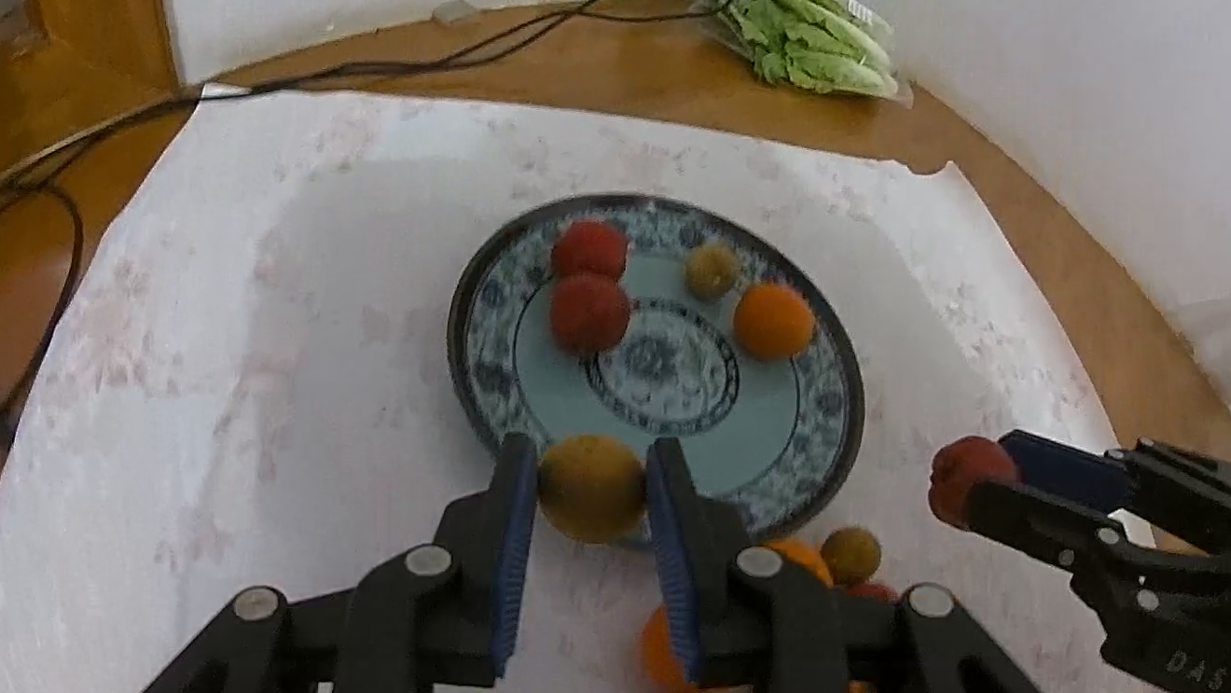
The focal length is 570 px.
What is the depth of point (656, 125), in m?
0.375
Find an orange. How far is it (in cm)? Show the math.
Pixel: (772, 318)
Endpoints: (744, 349), (798, 295)
Apparent size = sqrt((798 - 744)^2 + (349 - 295)^2) = 76 px
Physical size ≈ 3.3 cm
Distance = focal length * physical size / apparent size = 570 * 3.3 / 76 = 24.8 cm
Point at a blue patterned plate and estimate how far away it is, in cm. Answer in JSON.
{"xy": [772, 436], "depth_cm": 22.1}
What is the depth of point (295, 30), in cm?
36.6
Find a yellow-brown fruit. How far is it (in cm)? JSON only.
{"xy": [590, 486], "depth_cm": 11.9}
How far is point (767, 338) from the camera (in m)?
0.232
